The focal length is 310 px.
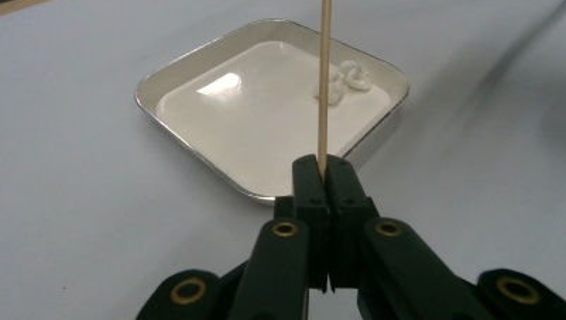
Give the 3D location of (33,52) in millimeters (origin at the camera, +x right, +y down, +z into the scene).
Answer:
(-221, -95, 274)

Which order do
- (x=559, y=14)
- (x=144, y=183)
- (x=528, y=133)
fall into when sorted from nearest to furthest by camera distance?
(x=144, y=183)
(x=528, y=133)
(x=559, y=14)

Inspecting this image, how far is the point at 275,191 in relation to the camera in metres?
0.18

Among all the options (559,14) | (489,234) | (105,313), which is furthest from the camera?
(559,14)

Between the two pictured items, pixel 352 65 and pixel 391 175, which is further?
pixel 352 65

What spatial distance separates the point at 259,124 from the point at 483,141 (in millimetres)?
151

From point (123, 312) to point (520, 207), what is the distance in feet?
0.69

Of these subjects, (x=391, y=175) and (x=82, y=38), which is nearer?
(x=391, y=175)

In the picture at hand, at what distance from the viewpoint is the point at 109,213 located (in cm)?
16.9

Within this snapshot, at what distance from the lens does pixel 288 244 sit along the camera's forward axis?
0.07 meters

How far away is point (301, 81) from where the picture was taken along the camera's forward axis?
9.49 inches

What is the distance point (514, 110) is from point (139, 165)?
0.26 metres

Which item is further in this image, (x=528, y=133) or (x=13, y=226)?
(x=528, y=133)

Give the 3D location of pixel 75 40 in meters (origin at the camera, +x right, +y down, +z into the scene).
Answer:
(-0.194, -0.112, 0.289)

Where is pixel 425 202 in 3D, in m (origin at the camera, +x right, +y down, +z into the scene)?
(0.081, 0.024, 0.172)

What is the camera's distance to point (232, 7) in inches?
12.95

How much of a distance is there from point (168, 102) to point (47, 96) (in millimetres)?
96

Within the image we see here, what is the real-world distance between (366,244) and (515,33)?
1.097ft

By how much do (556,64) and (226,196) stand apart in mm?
296

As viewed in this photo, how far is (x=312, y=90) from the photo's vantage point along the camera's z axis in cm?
23.3

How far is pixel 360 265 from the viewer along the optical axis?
74mm

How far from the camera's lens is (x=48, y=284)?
146 millimetres

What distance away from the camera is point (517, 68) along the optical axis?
253 mm
